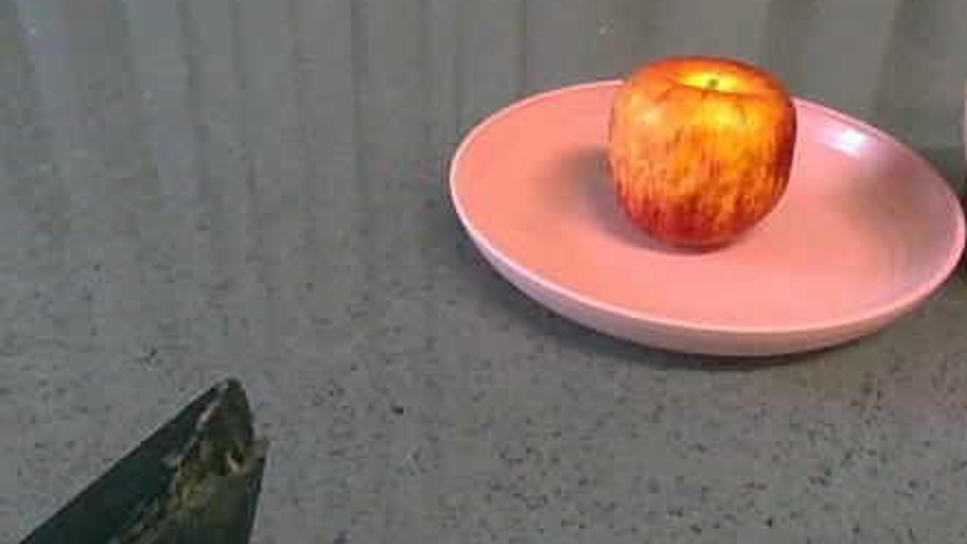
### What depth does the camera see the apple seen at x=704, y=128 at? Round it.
30 cm

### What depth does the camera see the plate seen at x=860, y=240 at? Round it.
34 cm

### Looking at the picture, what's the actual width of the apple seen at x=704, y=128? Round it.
7 cm

